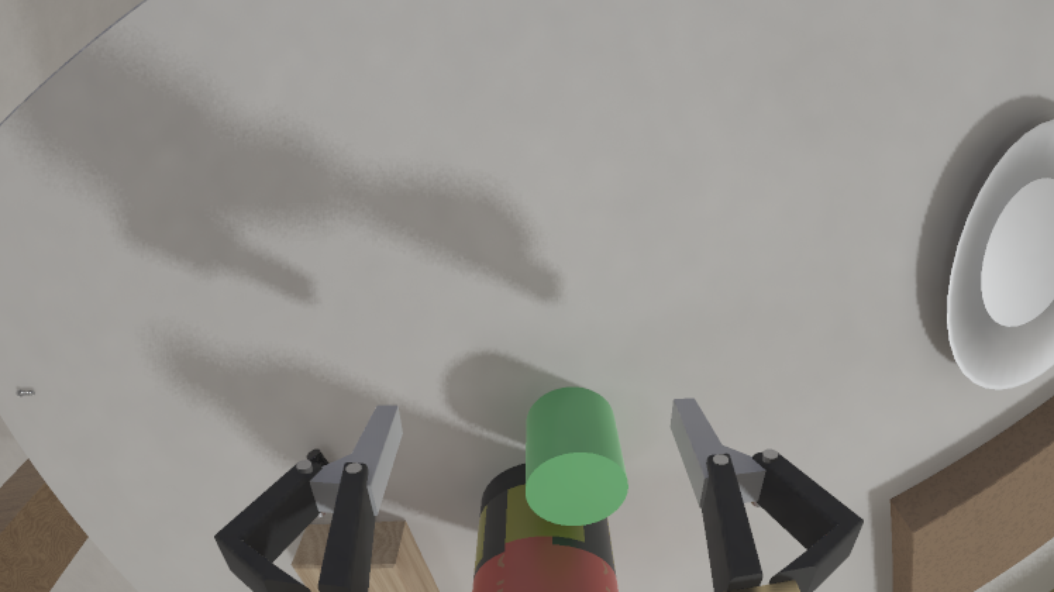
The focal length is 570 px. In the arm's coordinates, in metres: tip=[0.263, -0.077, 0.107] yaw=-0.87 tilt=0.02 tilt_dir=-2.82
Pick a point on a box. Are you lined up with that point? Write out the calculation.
Box: at (1006, 492)
Spot straight below the gripper: (535, 340)
Error right in the image ≈ 0.281 m
Error up in the image ≈ -0.109 m
Image right, in the arm's axes = (cos(yaw), sin(yaw)) = (cos(-0.87), sin(-0.87)) = (0.645, -0.764)
Image up, in the arm's axes = (-sin(yaw), cos(yaw)) = (0.764, 0.645)
Move = error right * image right + error up * image up = 0.281 * (0.645, -0.764) + (-0.109) * (0.764, 0.645) = (0.098, -0.285) m
Goal = tip + move = (0.263, -0.077) + (0.098, -0.285) = (0.361, -0.362) m
Distance to move = sqrt(0.098^2 + (-0.285)^2) = 0.301 m
Lined up (within 0.02 m)? 0.301 >= 0.02, so no
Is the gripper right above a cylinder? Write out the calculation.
Cylinder: at (574, 458)
Spot straight below the gripper: (535, 340)
Error right in the image ≈ 0.014 m
Error up in the image ≈ -0.026 m
Image right, in the arm's axes = (cos(yaw), sin(yaw)) = (cos(-0.87), sin(-0.87)) = (0.645, -0.764)
Image up, in the arm's axes = (-sin(yaw), cos(yaw)) = (0.764, 0.645)
Move = error right * image right + error up * image up = 0.014 * (0.645, -0.764) + (-0.026) * (0.764, 0.645) = (-0.011, -0.027) m
Goal = tip + move = (0.263, -0.077) + (-0.011, -0.027) = (0.252, -0.104) m
Distance to move = sqrt((-0.011)^2 + (-0.027)^2) = 0.029 m
Lined up (within 0.02 m)? 0.029 >= 0.02, so no
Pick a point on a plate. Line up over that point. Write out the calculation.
Plate: at (1034, 254)
Spot straight below the gripper: (535, 340)
Error right in the image ≈ 0.260 m
Error up in the image ≈ 0.033 m
Image right, in the arm's axes = (cos(yaw), sin(yaw)) = (cos(-0.87), sin(-0.87)) = (0.645, -0.764)
Image up, in the arm's axes = (-sin(yaw), cos(yaw)) = (0.764, 0.645)
Move = error right * image right + error up * image up = 0.260 * (0.645, -0.764) + 0.033 * (0.764, 0.645) = (0.193, -0.177) m
Goal = tip + move = (0.263, -0.077) + (0.193, -0.177) = (0.456, -0.254) m
Distance to move = sqrt(0.193^2 + (-0.177)^2) = 0.262 m
Lined up before the move (within 0.02 m)? 0.262 >= 0.02, so no
